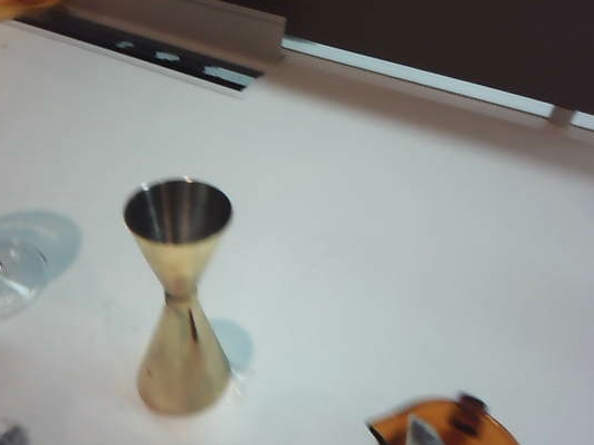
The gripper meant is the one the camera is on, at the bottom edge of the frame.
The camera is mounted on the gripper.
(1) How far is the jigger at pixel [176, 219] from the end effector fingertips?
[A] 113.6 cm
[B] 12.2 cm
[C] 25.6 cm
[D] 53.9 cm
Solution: B
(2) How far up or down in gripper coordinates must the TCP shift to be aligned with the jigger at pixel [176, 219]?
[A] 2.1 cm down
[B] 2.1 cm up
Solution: A
